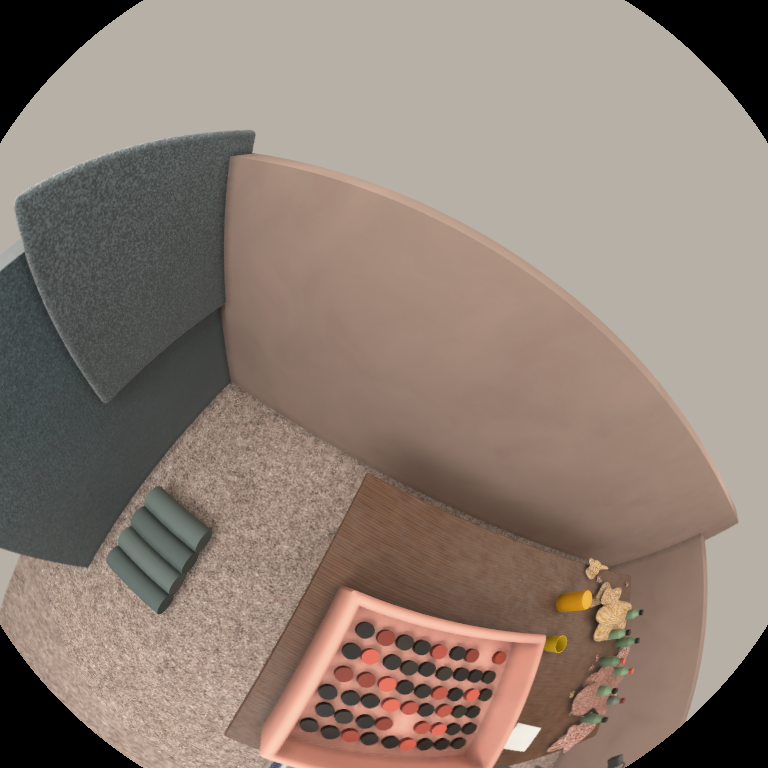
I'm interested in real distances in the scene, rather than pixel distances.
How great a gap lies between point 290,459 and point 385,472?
1.843ft

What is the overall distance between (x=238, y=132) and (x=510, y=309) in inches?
42.58

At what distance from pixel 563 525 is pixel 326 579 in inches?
60.20

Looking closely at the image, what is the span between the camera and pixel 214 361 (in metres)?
1.323

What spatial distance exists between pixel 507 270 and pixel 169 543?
1.669 m

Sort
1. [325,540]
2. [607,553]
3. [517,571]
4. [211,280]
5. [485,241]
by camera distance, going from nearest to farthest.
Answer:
1. [485,241]
2. [517,571]
3. [211,280]
4. [325,540]
5. [607,553]

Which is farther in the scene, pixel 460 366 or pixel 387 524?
pixel 460 366

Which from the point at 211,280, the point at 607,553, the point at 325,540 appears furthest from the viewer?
the point at 607,553

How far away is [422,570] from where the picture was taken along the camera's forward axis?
25.37 inches

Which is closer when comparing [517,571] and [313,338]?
[517,571]

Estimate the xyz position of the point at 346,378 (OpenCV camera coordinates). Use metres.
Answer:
(-0.156, -0.023, 1.133)

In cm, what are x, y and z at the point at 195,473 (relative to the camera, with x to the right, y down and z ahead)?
(-103.2, 49.0, 119.3)

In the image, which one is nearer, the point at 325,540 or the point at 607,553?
the point at 325,540

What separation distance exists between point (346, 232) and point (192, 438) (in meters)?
1.388

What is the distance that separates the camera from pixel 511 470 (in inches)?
44.40

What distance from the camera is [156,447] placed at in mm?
1073

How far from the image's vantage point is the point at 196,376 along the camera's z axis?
121.7cm

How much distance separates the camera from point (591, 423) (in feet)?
2.592

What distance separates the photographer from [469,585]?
2.111ft

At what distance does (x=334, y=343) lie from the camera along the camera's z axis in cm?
102.5

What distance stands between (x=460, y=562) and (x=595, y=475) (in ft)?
2.576

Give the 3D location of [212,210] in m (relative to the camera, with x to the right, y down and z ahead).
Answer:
(-0.622, -0.629, 0.713)

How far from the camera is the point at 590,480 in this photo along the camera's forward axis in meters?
0.970
